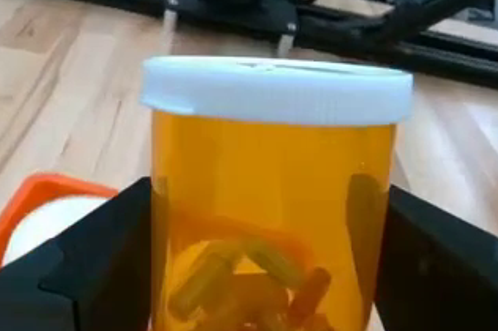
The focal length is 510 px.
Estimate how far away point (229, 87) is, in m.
0.071
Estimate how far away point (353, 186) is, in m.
0.076
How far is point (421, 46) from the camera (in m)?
0.504
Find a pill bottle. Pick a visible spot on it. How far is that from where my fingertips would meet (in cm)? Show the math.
Where the fingertips would meet: pixel (263, 199), depth ≈ 11.0 cm
Pill bottle: pixel (275, 223), depth ≈ 7.6 cm
Ahead = object depth - fingertip depth = 7.6 - 11.0 = -3.4 cm
Right of the fingertips ≈ -0.1 cm
Down from the fingertips ≈ -0.2 cm
Distance = √(ahead² + right² + down²) = √((-3.4)² + (-0.1)² + (-0.2)²) = 3.4 cm
